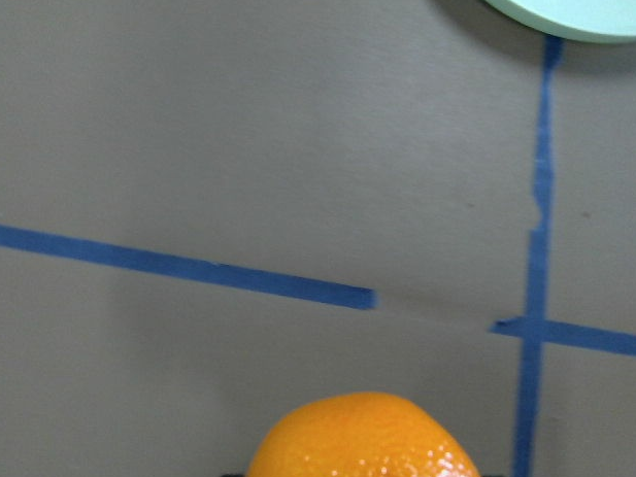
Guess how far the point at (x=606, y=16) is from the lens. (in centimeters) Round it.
24
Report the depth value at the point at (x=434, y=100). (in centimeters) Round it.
23
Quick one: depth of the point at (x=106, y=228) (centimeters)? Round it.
22
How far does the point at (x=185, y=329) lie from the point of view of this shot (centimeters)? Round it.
21
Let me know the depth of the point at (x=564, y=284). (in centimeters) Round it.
22
